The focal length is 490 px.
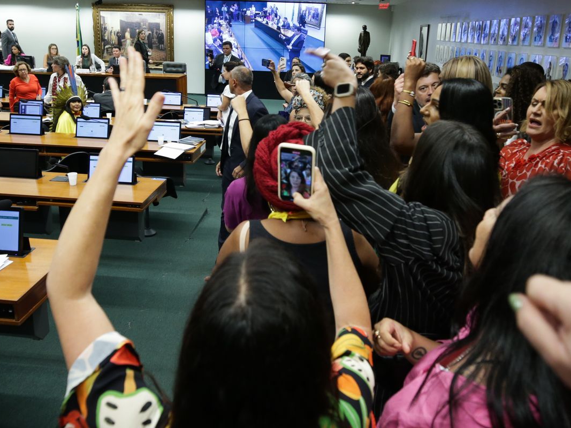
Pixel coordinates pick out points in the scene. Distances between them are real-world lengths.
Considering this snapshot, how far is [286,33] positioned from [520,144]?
43.9 ft

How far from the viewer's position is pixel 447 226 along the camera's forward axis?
127 centimetres

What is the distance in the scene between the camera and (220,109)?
617 centimetres

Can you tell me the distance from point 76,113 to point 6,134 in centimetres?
87

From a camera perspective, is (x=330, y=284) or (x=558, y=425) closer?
(x=558, y=425)

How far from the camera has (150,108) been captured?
3.16 ft

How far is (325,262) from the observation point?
1503 millimetres

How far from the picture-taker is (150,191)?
177 inches

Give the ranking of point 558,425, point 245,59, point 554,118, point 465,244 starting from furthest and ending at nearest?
point 245,59, point 554,118, point 465,244, point 558,425

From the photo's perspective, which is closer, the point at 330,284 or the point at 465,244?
the point at 330,284

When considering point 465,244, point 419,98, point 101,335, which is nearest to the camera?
point 101,335

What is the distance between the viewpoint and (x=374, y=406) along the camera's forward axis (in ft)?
4.87

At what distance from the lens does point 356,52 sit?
627 inches

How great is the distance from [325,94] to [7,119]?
573 centimetres

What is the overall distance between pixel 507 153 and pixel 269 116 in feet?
4.46

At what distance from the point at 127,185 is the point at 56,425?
2.35 meters

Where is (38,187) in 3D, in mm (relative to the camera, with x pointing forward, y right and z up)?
(4496, -2169, 234)

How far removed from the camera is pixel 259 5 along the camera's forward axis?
14761 mm

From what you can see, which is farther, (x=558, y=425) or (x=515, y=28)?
(x=515, y=28)

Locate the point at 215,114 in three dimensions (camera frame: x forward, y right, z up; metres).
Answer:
(8.61, -1.20, 1.73)

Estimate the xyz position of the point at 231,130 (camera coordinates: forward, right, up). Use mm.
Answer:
(4100, -439, 691)

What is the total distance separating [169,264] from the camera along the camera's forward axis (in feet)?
15.2

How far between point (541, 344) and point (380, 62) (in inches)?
363
